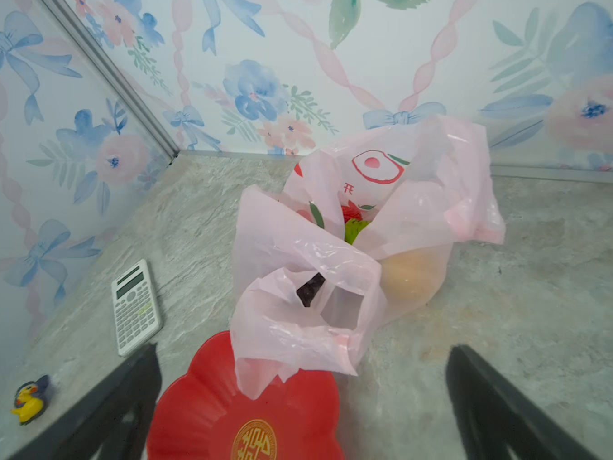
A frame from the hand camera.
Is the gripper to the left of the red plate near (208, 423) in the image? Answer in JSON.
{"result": false}
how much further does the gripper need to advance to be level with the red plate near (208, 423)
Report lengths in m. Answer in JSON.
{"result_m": 0.169}
